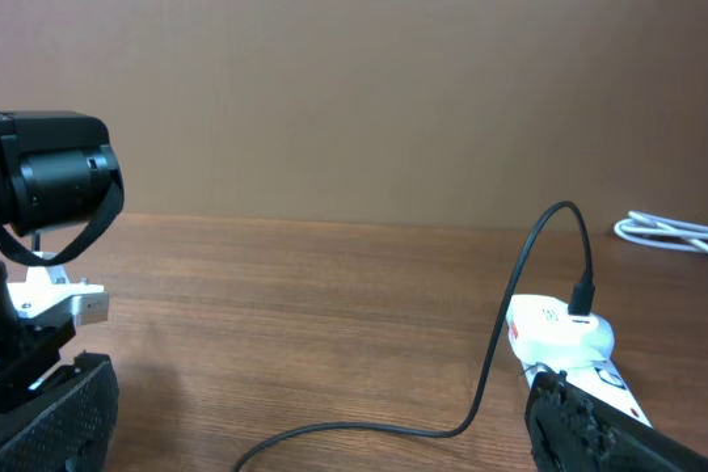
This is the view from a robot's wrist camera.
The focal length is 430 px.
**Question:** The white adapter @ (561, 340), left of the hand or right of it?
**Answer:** right

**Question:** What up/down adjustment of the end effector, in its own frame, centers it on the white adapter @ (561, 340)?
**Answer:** down: 131 mm

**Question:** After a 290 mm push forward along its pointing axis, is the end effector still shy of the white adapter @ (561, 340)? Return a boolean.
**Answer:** false

